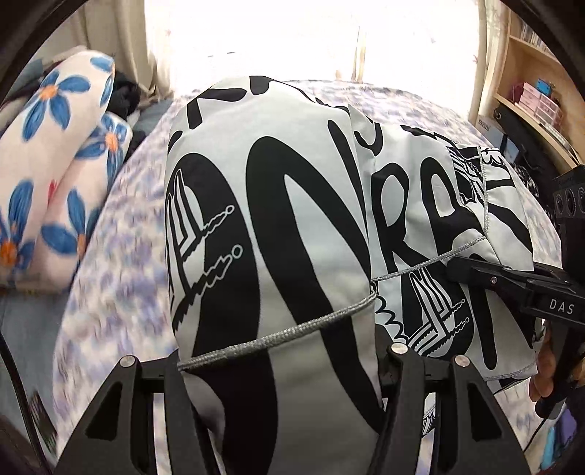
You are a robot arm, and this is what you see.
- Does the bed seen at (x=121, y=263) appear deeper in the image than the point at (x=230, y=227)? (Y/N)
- Y
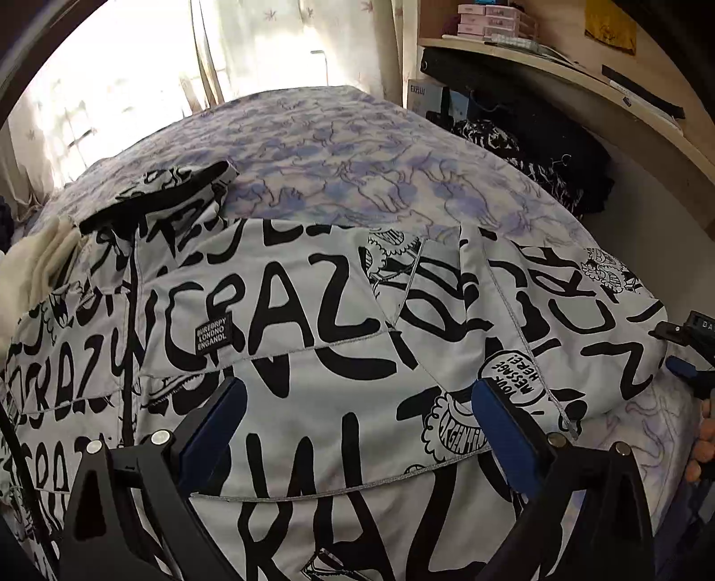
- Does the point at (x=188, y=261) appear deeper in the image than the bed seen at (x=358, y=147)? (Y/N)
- N
